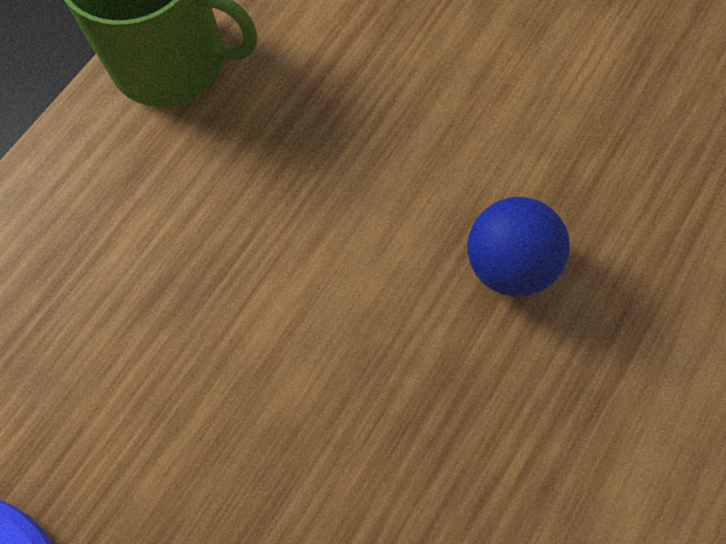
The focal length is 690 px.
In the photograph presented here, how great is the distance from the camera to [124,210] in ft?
1.645

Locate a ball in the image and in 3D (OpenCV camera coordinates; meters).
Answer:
(518,247), at (0.096, -0.015, 0.424)

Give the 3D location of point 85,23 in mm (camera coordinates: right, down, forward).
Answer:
(-181, -162, 447)

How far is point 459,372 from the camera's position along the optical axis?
464mm

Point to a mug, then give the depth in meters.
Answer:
[161, 44], 0.464 meters

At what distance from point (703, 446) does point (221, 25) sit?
47.1 cm

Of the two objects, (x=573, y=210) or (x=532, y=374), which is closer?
(x=532, y=374)

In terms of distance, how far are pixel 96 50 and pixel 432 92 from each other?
0.247 meters

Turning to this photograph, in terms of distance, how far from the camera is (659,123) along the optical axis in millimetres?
524

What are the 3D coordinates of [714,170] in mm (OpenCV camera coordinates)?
(263, -76, 512)

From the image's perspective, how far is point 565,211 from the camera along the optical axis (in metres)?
0.501

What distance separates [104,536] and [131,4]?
391 millimetres

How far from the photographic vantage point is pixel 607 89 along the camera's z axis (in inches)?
21.03

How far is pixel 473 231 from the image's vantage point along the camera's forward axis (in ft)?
1.475

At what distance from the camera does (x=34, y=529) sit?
0.420 meters

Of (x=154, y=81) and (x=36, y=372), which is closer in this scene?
(x=36, y=372)

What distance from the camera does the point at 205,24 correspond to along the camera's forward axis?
19.20 inches

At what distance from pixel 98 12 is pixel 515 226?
1.137 ft
